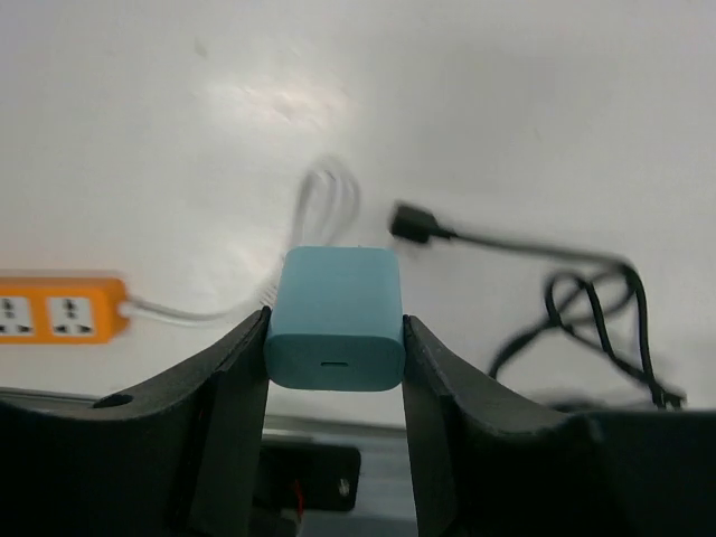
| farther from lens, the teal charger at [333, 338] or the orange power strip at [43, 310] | The orange power strip |
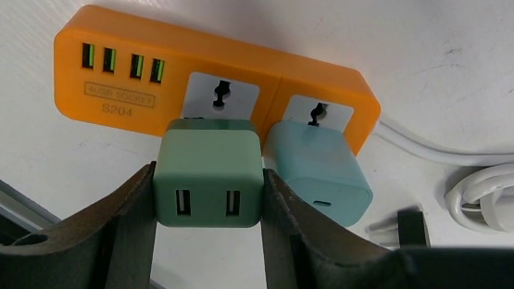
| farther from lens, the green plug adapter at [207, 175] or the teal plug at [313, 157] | The teal plug |
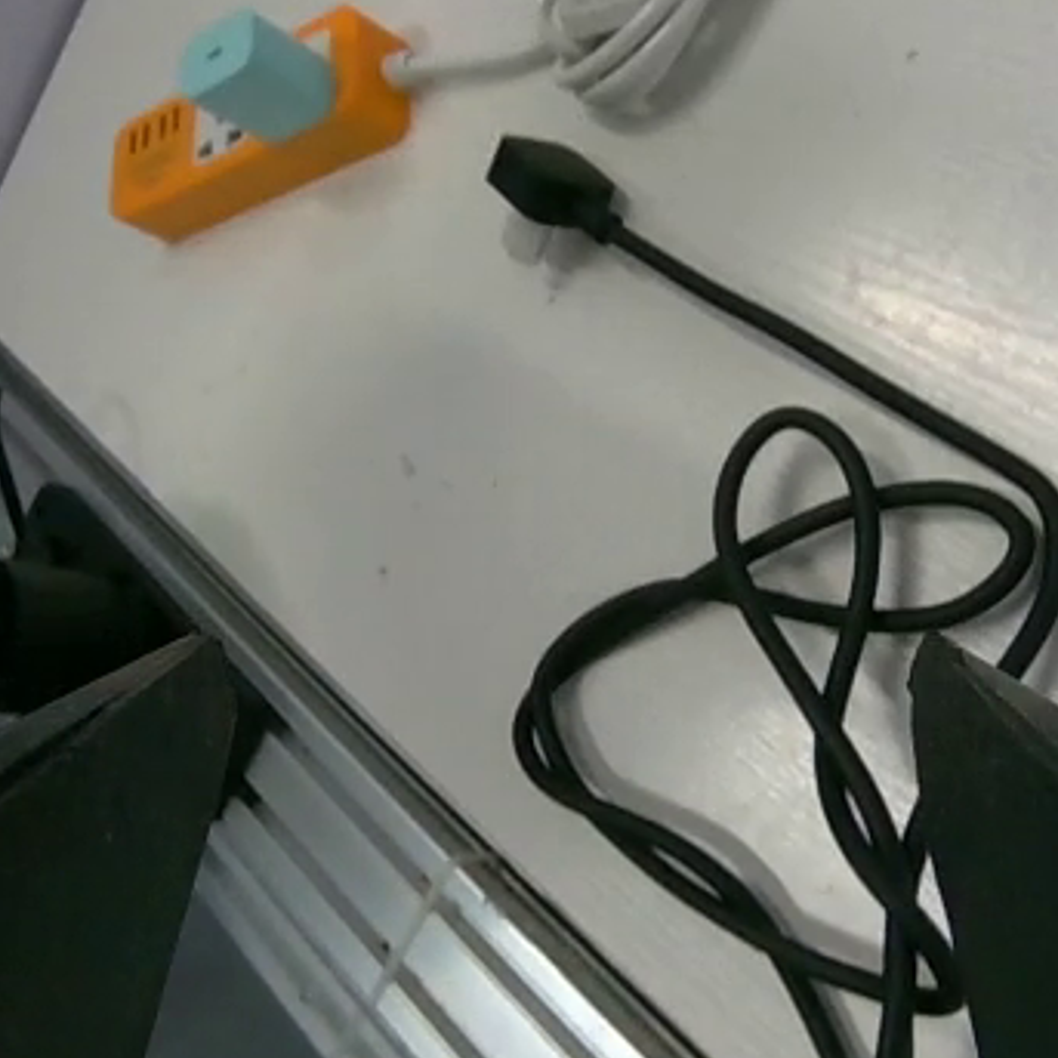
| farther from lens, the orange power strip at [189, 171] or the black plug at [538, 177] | The orange power strip |
